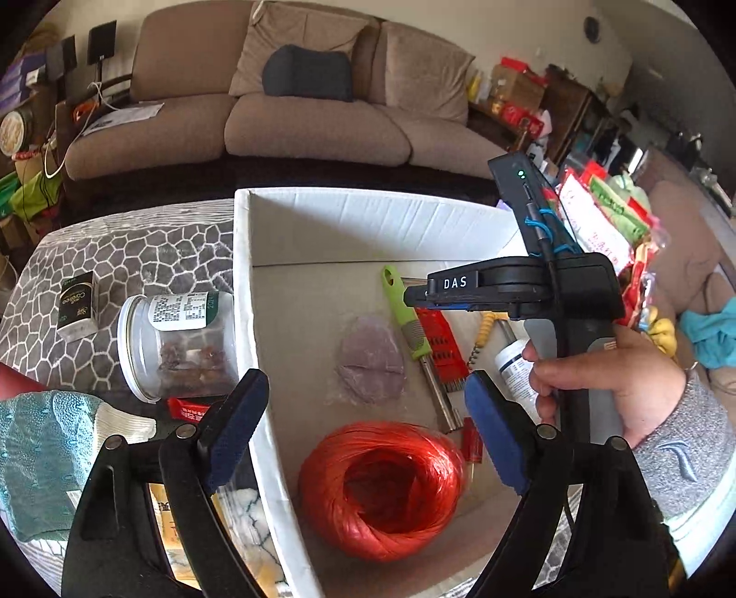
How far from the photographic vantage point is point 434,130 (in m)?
1.00

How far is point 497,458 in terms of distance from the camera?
7.4 centimetres

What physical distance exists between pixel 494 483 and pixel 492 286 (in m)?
0.20

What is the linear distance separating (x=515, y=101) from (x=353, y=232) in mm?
1948

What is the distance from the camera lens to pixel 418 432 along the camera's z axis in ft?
0.50

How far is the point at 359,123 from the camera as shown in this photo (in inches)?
32.51

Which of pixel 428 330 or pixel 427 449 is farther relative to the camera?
pixel 428 330

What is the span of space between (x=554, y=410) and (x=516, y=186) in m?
0.14

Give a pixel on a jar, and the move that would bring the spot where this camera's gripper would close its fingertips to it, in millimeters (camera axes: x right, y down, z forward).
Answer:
(176, 342), offset (-125, -5, 26)

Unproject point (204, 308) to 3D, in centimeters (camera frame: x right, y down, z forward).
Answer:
(-10.9, 0.8, 17.1)

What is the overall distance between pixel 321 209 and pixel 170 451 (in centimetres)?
23.5

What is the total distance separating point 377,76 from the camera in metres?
1.07

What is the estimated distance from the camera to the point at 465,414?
25.0 cm

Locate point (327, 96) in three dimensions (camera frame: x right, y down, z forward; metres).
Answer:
(-0.152, -0.786, 0.909)

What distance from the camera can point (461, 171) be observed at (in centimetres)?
102.8

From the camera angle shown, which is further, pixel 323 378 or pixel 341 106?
pixel 341 106

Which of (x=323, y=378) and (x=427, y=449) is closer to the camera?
(x=427, y=449)

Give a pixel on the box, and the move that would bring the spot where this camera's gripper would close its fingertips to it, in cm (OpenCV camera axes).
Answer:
[244,276], offset (-7.4, -4.7, 3.1)

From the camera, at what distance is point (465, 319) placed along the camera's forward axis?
332 mm
